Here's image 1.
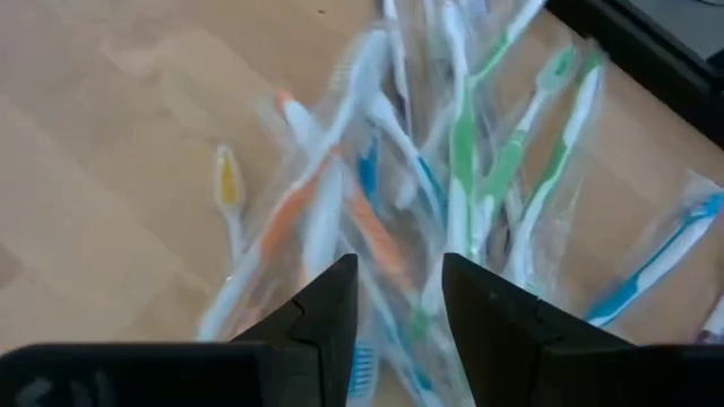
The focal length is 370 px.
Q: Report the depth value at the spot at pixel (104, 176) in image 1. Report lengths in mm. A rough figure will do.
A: 172 millimeters, roughly.
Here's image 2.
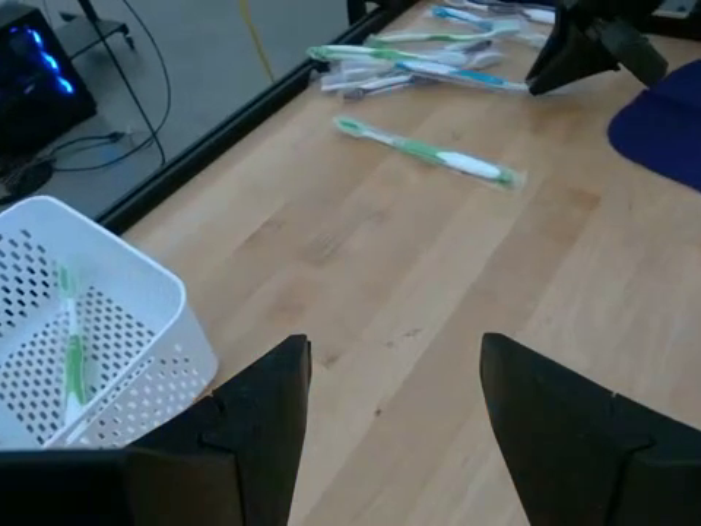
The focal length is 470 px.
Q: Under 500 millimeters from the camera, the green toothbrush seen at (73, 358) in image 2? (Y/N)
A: Y.
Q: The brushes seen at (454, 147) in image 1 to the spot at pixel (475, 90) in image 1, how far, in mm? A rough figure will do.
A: Roughly 37 millimeters in a straight line.
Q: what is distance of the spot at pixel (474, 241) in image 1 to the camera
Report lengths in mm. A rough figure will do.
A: Its depth is about 172 millimeters.
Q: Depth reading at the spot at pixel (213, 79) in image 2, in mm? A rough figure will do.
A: It's 2370 millimeters away.
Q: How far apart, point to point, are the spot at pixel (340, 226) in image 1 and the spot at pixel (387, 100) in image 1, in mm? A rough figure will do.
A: ~70 millimeters
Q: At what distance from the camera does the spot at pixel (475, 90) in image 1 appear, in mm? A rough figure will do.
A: Estimated at 190 millimeters.
